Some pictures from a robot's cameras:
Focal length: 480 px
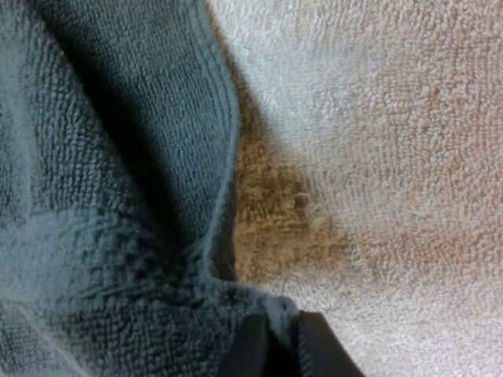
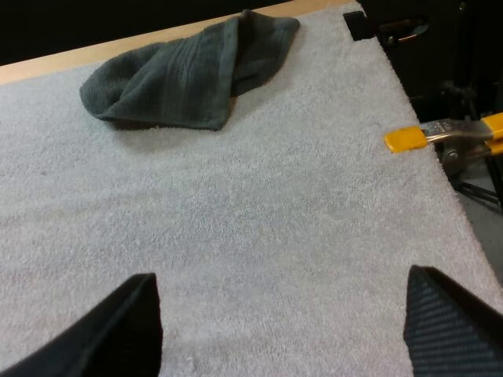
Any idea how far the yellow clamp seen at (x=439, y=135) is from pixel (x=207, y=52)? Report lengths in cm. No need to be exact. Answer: 27 cm
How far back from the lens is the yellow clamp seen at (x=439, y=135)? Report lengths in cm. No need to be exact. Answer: 46 cm
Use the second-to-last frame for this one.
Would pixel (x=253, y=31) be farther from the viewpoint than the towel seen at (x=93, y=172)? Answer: Yep
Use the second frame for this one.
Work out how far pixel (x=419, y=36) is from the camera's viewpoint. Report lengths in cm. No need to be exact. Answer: 62 cm
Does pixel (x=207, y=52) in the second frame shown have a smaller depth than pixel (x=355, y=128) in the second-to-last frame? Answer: Nope
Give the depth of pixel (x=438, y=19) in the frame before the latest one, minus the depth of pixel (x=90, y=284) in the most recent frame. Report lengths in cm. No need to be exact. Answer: -23 cm
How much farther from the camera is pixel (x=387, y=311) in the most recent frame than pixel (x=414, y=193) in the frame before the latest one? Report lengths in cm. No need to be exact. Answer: 15 cm
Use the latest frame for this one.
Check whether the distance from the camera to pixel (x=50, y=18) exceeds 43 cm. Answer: Yep
